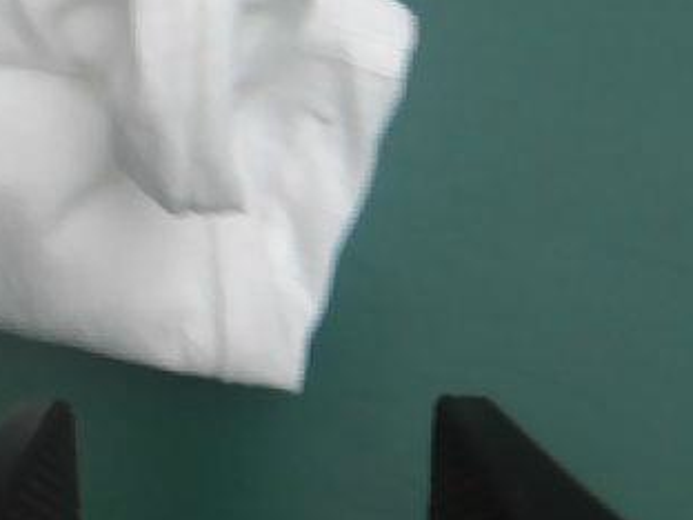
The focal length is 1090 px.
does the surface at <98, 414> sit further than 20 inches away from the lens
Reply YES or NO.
NO
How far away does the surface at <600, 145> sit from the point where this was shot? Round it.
The surface at <600, 145> has a depth from the camera of 11 inches.
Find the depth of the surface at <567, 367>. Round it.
The camera sees the surface at <567, 367> at a depth of 11 inches.
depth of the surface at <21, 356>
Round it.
From the lens, the surface at <21, 356> is about 10 inches away.
